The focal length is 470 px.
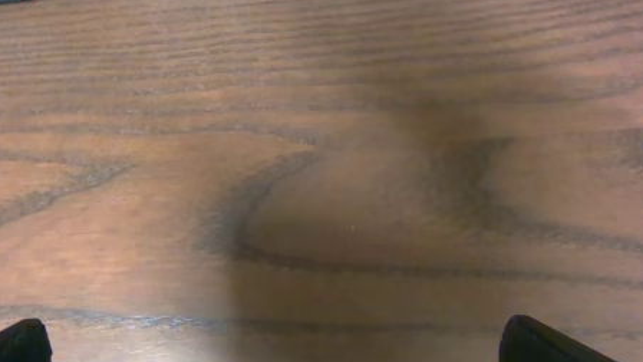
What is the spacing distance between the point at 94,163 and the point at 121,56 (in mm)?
53

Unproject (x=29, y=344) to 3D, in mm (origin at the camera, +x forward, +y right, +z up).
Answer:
(83, -56, -31)

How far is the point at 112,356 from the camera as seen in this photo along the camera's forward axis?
168 mm

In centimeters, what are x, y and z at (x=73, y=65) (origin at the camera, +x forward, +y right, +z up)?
(20.5, -11.5, 5.4)

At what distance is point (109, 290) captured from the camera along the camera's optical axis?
0.575 ft

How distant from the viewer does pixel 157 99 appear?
201mm

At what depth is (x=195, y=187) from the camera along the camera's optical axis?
0.19 m

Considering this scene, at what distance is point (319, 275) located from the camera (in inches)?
7.13

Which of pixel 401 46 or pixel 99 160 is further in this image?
pixel 401 46

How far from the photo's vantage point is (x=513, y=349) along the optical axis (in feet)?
0.31

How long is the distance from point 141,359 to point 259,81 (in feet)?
0.41

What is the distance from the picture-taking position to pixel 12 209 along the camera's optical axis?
0.18m

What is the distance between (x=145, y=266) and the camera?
179mm

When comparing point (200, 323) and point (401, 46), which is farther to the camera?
point (401, 46)

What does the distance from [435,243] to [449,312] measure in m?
0.03

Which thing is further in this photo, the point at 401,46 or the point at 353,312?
the point at 401,46

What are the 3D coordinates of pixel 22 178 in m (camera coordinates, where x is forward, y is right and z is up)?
(0.187, -0.129, 0.001)

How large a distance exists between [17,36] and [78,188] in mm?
88

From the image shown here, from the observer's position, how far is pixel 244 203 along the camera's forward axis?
0.618ft

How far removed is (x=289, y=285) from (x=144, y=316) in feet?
0.19
